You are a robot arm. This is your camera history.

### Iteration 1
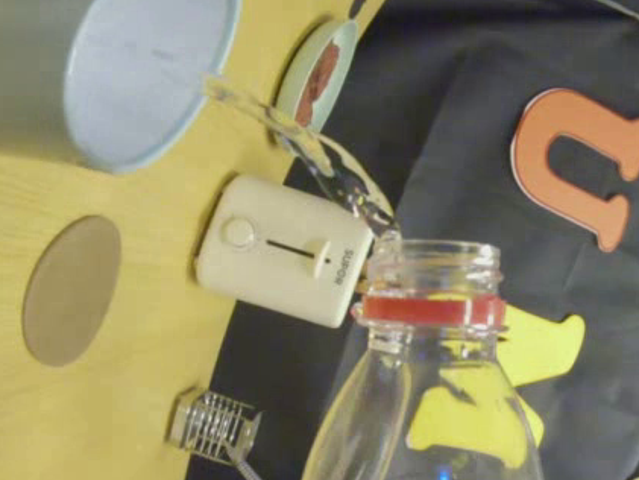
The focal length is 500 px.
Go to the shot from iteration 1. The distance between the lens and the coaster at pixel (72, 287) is 10.2 inches.
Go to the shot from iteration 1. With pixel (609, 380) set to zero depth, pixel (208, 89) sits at -28.2 inches.

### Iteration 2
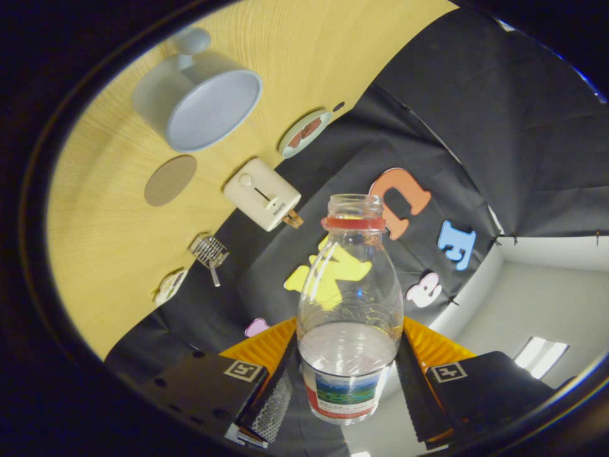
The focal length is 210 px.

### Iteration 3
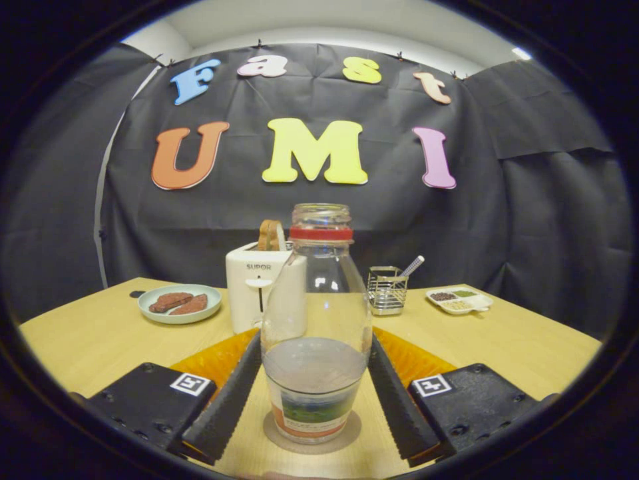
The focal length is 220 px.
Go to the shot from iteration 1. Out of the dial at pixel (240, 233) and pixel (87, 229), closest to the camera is pixel (87, 229).

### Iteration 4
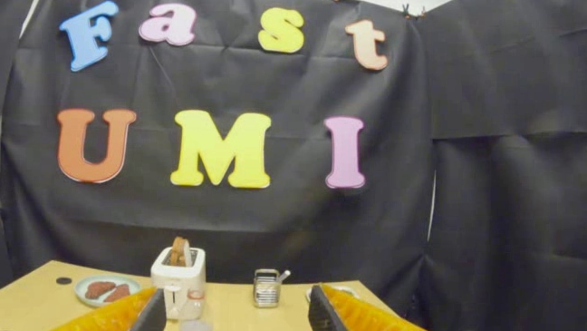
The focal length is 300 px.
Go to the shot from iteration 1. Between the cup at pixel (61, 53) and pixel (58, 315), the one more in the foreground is the cup at pixel (61, 53).
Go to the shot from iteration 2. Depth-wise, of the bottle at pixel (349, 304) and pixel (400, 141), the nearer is the bottle at pixel (349, 304).
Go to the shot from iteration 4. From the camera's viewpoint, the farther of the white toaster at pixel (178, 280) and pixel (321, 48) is pixel (321, 48).
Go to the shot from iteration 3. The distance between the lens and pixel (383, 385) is 3.3 inches.
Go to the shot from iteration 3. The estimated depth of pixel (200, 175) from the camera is 25.2 inches.
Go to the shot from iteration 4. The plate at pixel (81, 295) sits 22.6 inches from the camera.
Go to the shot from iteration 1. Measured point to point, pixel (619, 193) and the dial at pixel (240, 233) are 31.5 inches apart.
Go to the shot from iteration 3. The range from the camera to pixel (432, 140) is 27.8 inches.
